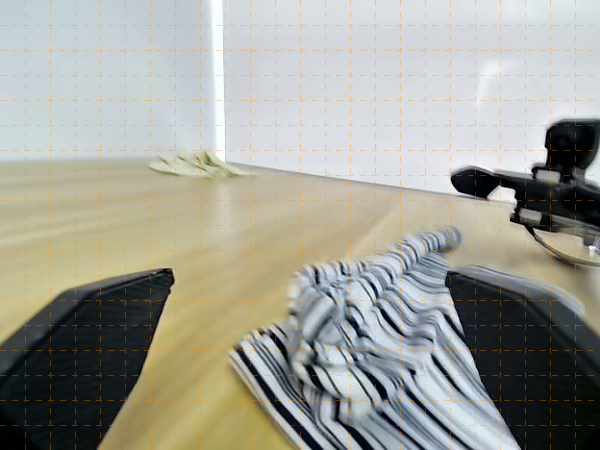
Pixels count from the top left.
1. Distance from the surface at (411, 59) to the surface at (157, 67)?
Roughly 0.624 m.
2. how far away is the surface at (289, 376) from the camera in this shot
Roughly 0.134 m.
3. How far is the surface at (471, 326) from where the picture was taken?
Roughly 0.083 m.
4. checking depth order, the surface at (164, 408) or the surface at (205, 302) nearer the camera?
The surface at (164, 408).
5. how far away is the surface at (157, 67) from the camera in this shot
Roughly 0.719 m.
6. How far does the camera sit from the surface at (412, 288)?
Roughly 0.217 m.
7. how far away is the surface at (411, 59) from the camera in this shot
Roughly 0.662 m.
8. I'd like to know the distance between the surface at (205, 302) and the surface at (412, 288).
Roughly 0.151 m.
